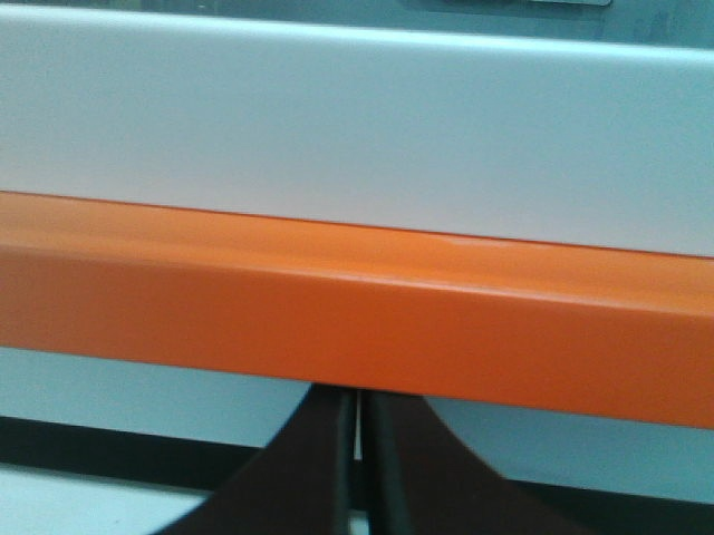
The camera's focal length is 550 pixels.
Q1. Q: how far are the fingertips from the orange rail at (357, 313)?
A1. The fingertips are 0.025 meters from the orange rail at (357, 313).

